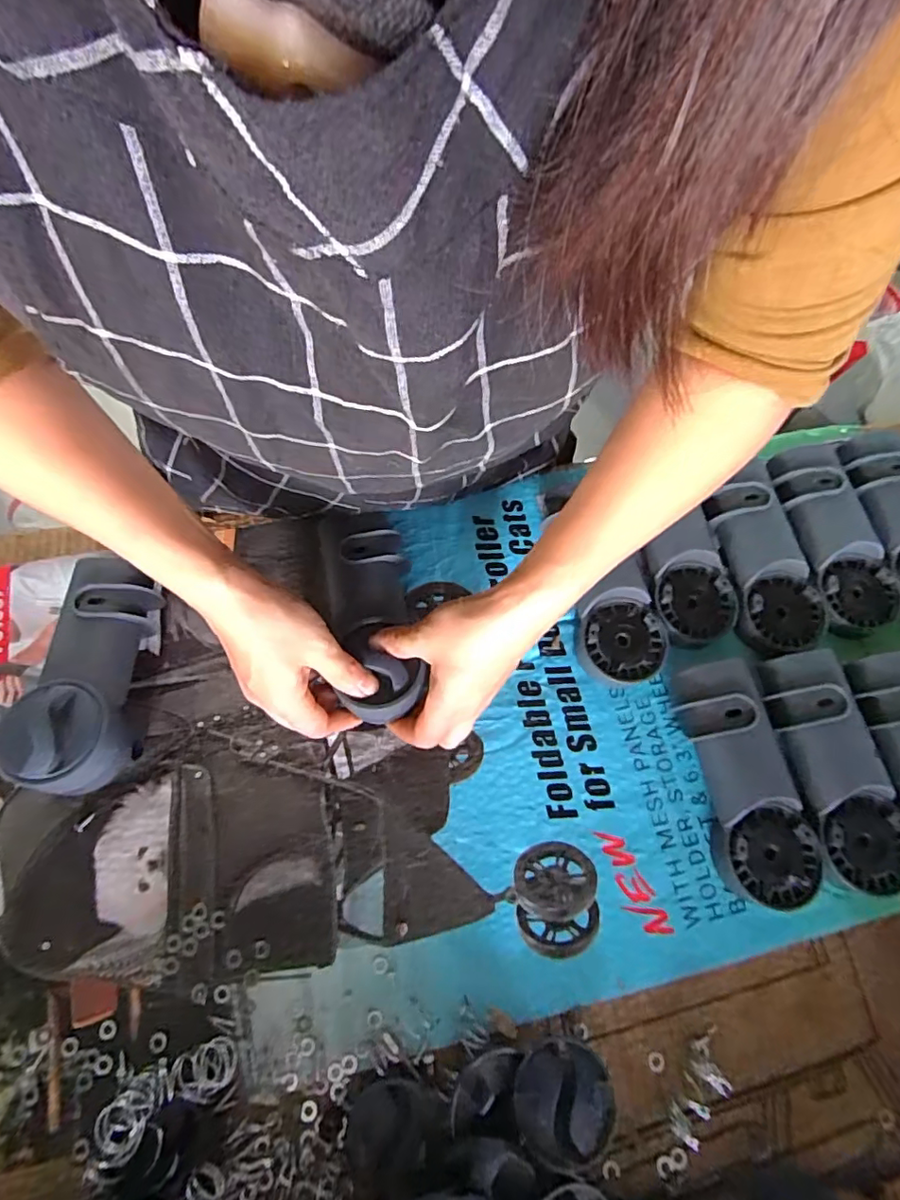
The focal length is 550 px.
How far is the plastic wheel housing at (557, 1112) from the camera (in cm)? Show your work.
Endpoints: (564, 1038), (564, 1171)
Actual span ≈ 7.8 cm
Apparent span = 1171 − 1038 = 133 px
Depth = focal length × actual span / apparent span = 550 × 7.8 / 133 = 32.3 cm
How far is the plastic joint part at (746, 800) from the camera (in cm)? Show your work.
Endpoints: (694, 665), (790, 911)
Actual span ≈ 18.5 cm
Apparent span = √((790 − 694)² + (911 − 665)²) = 264 px
Depth = focal length × actual span / apparent span = 550 × 18.5 / 264 = 38.5 cm
